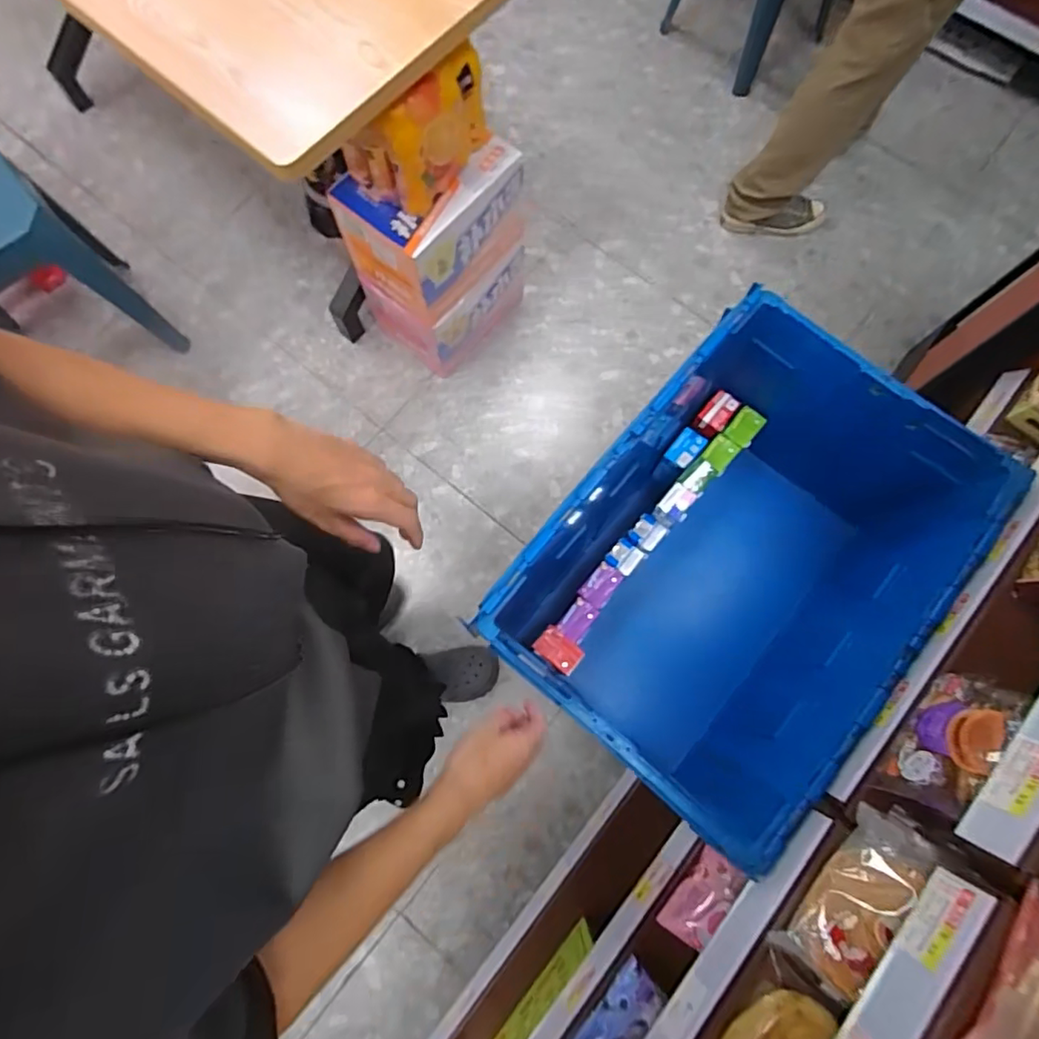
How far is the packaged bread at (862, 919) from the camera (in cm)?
56.9
